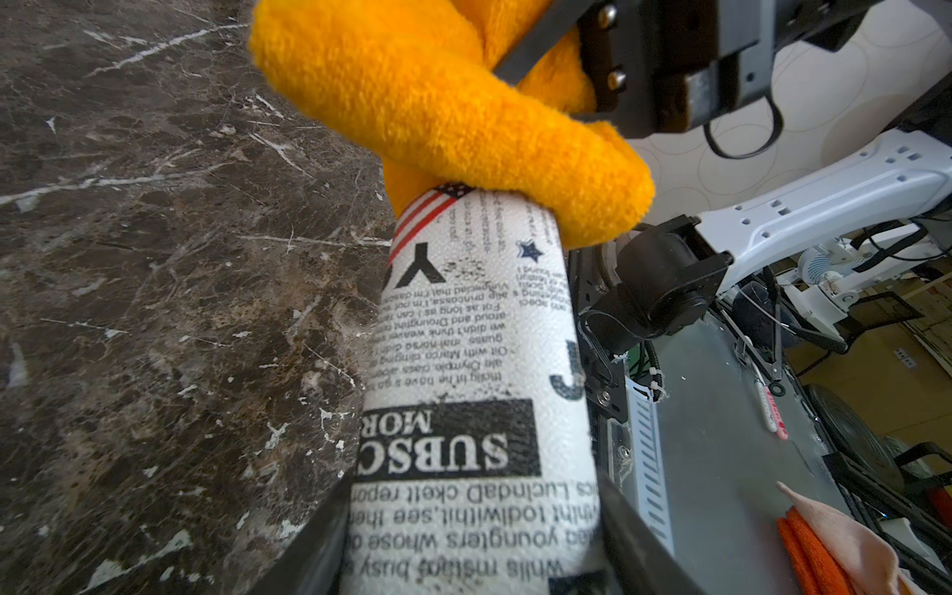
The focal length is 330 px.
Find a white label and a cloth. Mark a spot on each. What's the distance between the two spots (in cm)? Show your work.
White label: at (474, 494), depth ≈ 7.0 cm
Cloth: at (382, 67), depth ≈ 7.7 cm
Difference in the image plane ≈ 9.1 cm
Depth difference = 7.7 - 7.0 = 0.7 cm
Straight-line distance = √(difference in the image plane² + depth difference²) = √(9.1² + 0.7²) = 9.1 cm
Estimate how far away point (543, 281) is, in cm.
9.4
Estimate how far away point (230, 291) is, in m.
0.23
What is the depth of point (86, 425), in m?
0.16
